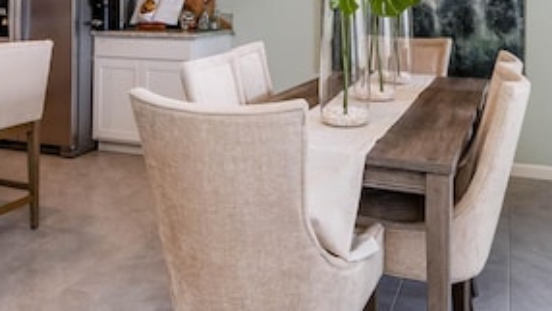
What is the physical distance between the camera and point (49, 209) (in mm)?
3772

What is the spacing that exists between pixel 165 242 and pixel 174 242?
0.05 metres

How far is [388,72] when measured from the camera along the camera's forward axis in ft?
8.91

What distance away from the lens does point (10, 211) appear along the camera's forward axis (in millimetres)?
3328

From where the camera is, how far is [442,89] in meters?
2.85

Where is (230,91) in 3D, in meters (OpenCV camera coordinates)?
(-0.17, -0.25, 2.49)

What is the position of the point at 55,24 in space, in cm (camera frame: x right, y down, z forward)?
(-167, -100, 488)

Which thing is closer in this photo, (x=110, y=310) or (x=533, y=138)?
(x=110, y=310)

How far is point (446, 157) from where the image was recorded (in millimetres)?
1709

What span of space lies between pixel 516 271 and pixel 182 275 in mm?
1867

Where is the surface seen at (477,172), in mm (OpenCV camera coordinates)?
(574, 46, 1856)

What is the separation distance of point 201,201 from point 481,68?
347 centimetres

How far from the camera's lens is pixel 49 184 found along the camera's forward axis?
4.29 metres

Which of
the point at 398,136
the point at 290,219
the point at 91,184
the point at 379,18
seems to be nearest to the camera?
the point at 290,219

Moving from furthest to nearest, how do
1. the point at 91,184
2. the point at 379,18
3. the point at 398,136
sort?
the point at 91,184 > the point at 379,18 > the point at 398,136

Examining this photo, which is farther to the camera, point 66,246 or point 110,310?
point 66,246

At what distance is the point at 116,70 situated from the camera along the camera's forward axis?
504 cm

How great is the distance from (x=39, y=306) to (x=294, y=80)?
2921 millimetres

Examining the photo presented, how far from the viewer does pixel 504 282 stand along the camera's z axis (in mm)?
2818

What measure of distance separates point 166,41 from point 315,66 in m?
1.15

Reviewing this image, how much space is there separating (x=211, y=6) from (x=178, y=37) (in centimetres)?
57

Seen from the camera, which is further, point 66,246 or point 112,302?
point 66,246

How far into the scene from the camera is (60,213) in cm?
371
